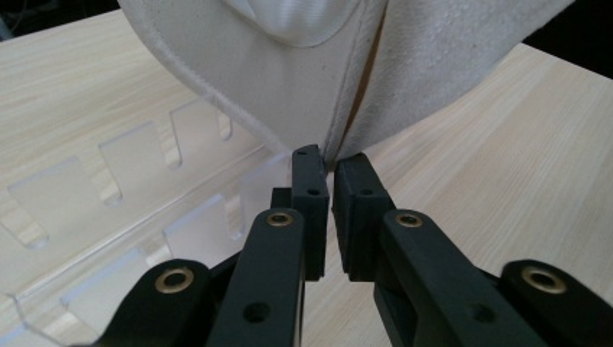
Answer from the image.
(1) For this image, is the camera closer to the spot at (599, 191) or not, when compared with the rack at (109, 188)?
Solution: no
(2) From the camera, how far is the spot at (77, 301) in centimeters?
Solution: 11.1
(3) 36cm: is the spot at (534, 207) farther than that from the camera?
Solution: no
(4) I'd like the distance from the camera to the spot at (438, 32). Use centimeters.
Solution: 8.5
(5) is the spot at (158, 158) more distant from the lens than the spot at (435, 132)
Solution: no
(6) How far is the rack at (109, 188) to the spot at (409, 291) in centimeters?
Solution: 18.2
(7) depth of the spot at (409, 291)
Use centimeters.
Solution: 6.3
